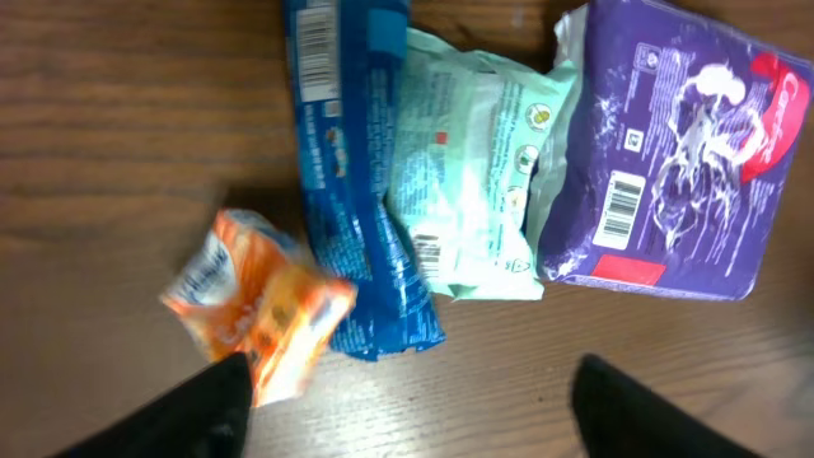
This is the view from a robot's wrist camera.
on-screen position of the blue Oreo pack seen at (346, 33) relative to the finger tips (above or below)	Above
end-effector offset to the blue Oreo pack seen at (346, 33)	Left 2.4 centimeters / up 7.0 centimeters / forward 10.7 centimeters
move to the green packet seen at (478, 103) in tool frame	Right 3.0 centimeters / up 4.3 centimeters / forward 11.2 centimeters
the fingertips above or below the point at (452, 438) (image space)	Above
